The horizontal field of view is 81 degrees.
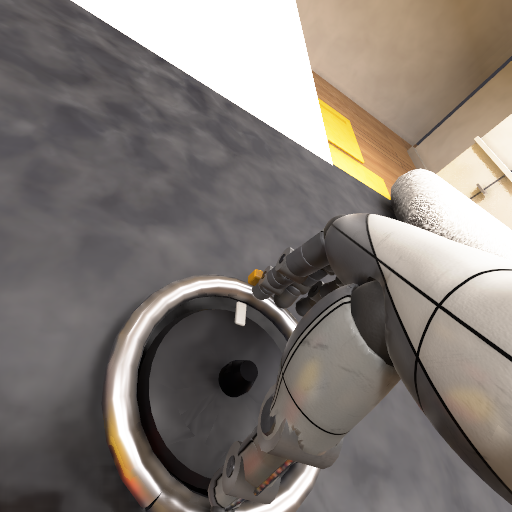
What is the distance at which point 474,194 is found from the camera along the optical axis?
238.2 centimetres

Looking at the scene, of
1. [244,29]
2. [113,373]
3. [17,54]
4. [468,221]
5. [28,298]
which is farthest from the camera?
[244,29]

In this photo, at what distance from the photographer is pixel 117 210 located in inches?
9.34

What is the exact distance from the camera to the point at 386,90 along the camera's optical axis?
454.9 cm

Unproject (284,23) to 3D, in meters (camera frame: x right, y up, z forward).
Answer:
(0.099, 0.808, 1.047)

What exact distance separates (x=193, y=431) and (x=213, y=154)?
0.29 metres

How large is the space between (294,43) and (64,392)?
3.627 feet

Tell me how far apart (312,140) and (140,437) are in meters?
0.53

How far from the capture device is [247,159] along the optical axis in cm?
38.9

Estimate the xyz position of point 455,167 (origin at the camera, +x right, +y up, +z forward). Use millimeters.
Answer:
(1746, 775, 2634)

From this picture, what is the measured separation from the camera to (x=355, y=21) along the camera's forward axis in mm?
3944

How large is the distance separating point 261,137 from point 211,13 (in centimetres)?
43.0

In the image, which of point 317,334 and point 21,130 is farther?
point 21,130

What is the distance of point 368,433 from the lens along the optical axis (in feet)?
0.80

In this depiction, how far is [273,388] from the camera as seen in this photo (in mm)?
111

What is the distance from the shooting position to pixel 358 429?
0.24 meters

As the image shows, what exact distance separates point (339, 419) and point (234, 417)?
106mm

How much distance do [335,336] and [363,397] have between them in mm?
18

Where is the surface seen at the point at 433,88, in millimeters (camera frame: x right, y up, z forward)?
(2654, 2504, 4501)

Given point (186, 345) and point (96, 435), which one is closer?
point (96, 435)

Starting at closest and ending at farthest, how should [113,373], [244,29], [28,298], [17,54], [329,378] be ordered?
[329,378]
[113,373]
[28,298]
[17,54]
[244,29]

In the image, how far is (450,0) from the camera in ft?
12.30

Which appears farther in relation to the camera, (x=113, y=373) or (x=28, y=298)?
(x=28, y=298)
